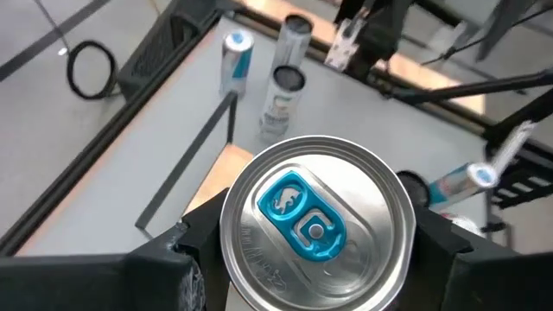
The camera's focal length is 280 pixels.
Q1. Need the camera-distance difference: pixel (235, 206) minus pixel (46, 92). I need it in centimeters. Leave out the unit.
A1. -131.8

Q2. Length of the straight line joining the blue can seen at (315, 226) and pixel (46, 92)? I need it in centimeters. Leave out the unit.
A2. 180.8

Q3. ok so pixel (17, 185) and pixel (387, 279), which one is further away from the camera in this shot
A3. pixel (17, 185)

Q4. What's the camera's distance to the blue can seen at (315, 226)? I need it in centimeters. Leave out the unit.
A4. 7.3

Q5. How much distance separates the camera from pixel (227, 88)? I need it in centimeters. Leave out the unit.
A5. 54.6

